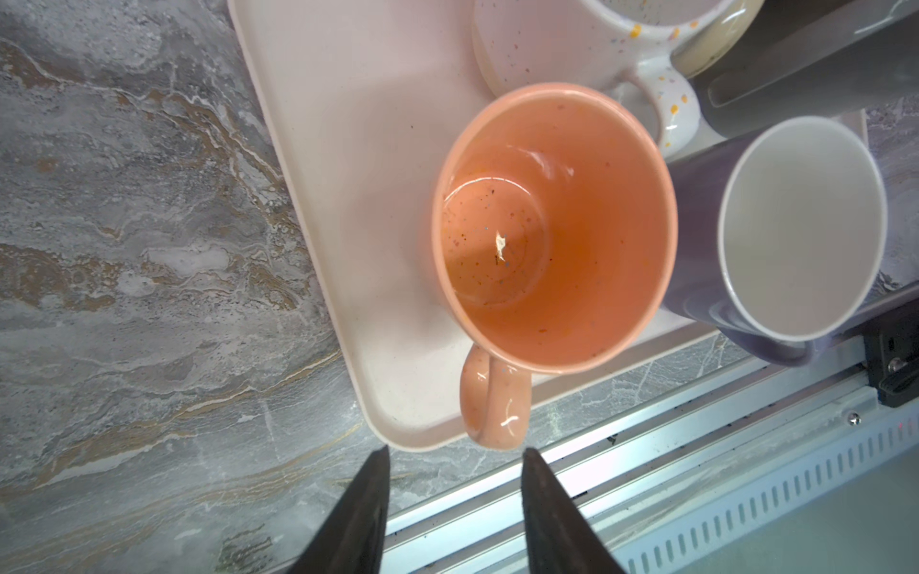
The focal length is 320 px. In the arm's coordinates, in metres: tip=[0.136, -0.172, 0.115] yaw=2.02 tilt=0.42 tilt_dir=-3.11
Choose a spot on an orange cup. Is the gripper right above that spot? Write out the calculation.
Orange cup: pixel (553, 214)
Going straight down, the gripper lands at: (422, 355)
Gap right in the image ~ 0.071 m
Gap up in the image ~ 0.079 m
Image right, in the arm's axes = (cos(yaw), sin(yaw)) = (cos(2.02), sin(2.02)) = (-0.434, 0.901)
Image up, in the arm's axes = (-sin(yaw), cos(yaw)) = (-0.901, -0.434)
Move = gap right * image right + gap up * image up = 0.071 * (-0.434, 0.901) + 0.079 * (-0.901, -0.434) = (-0.102, 0.030) m
New position = tip + move = (0.136, -0.172) + (-0.102, 0.030) = (0.034, -0.142) m
Length of the move = sqrt((-0.102)**2 + 0.030**2) = 0.106 m
Lined up (within 0.02 m)? 0.106 >= 0.02, so no
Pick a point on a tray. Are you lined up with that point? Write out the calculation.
Tray: pixel (371, 88)
Going straight down, the gripper lands at: (422, 355)
Gap right in the image ~ -0.027 m
Gap up in the image ~ 0.145 m
Image right, in the arm's axes = (cos(yaw), sin(yaw)) = (cos(2.02), sin(2.02)) = (-0.434, 0.901)
Image up, in the arm's axes = (-sin(yaw), cos(yaw)) = (-0.901, -0.434)
Move = gap right * image right + gap up * image up = -0.027 * (-0.434, 0.901) + 0.145 * (-0.901, -0.434) = (-0.119, -0.087) m
New position = tip + move = (0.136, -0.172) + (-0.119, -0.087) = (0.017, -0.259) m
Length of the move = sqrt((-0.119)**2 + (-0.087)**2) = 0.147 m
Lined up (within 0.02 m)? 0.147 >= 0.02, so no
